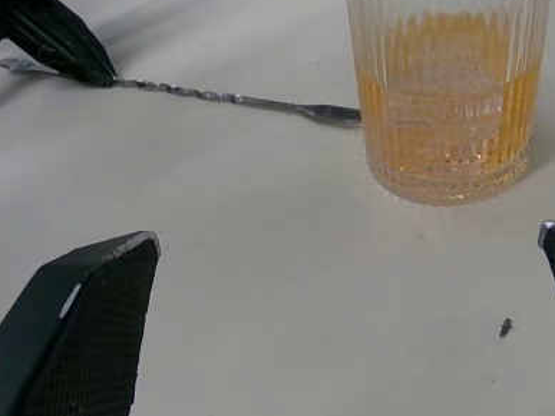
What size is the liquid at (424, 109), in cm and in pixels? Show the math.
Real span ~ 6.1 cm
Opposite edges: (362, 109), (534, 109)
Apparent span = 534 - 362 = 172 px
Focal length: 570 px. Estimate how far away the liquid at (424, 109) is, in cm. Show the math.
Depth = focal length * real span / apparent span = 570 * 6.1 / 172 = 20.2 cm
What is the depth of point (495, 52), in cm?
17.4
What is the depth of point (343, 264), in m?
0.20
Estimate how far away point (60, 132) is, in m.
0.29
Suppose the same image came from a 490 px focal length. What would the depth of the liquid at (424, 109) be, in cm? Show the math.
Depth = focal length * real span / apparent span = 490 * 6.1 / 172 = 17.4 cm
